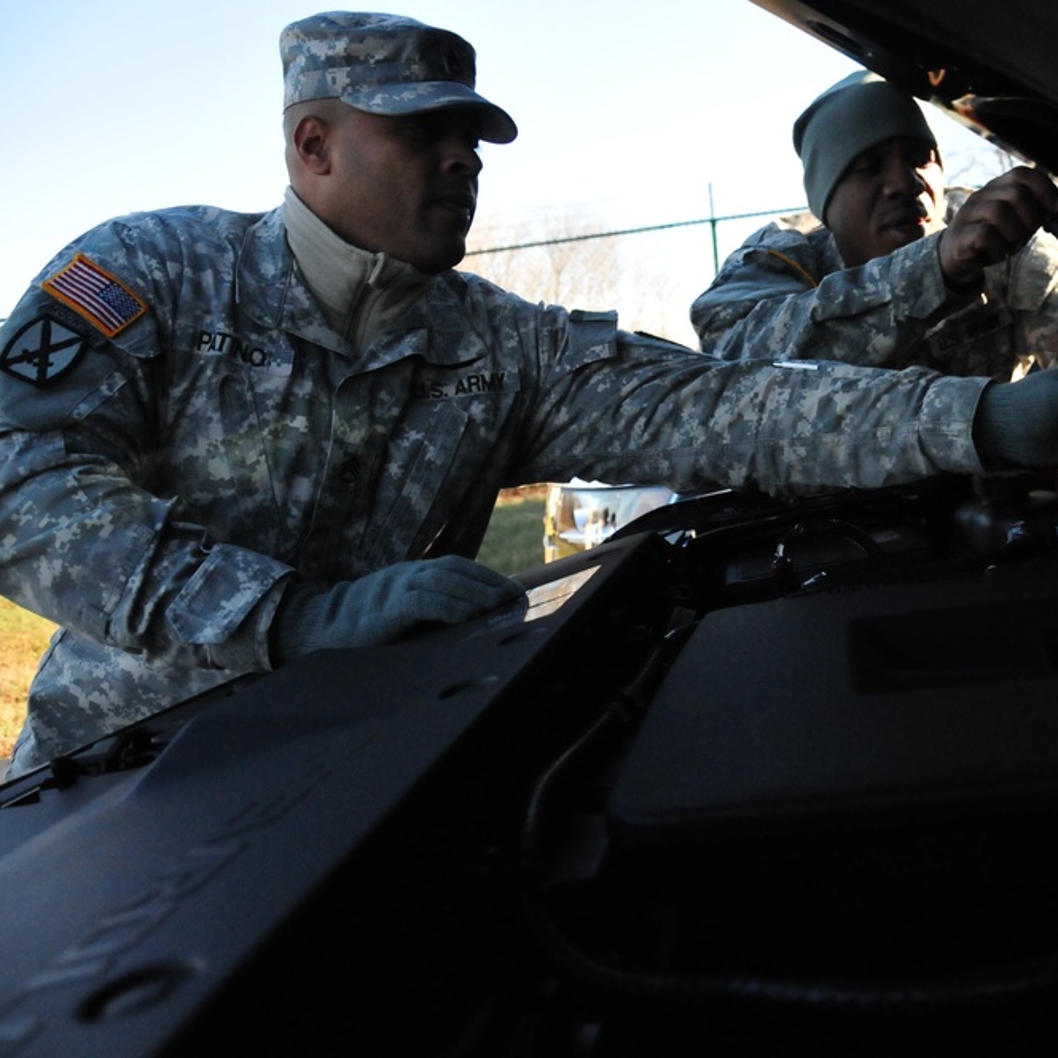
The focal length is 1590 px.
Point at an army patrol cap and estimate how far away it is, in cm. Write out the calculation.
Pixel: (384, 67)
Edge pixels: (279, 42), (515, 123)
Span in pixels = √((515 - 279)² + (123 - 42)²) = 250 px
Real span ≈ 24.6 cm
Depth = focal length · real span / span in pixels = 1590 · 24.6 / 250 = 156.5 cm
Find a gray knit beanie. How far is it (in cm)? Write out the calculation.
Pixel: (851, 129)
Edge pixels: (803, 168), (904, 91)
Span in pixels = √((904 - 803)² + (168 - 91)²) = 127 px
Real span ≈ 17.1 cm
Depth = focal length · real span / span in pixels = 1590 · 17.1 / 127 = 214.1 cm
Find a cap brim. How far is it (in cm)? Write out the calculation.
Pixel: (435, 101)
Edge pixels: (348, 93), (513, 120)
Span in pixels = √((513 - 348)² + (120 - 93)²) = 167 px
Real span ≈ 16.3 cm
Depth = focal length · real span / span in pixels = 1590 · 16.3 / 167 = 155.2 cm
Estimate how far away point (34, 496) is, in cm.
133.2
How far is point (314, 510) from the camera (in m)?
1.543
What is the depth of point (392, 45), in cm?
157.0
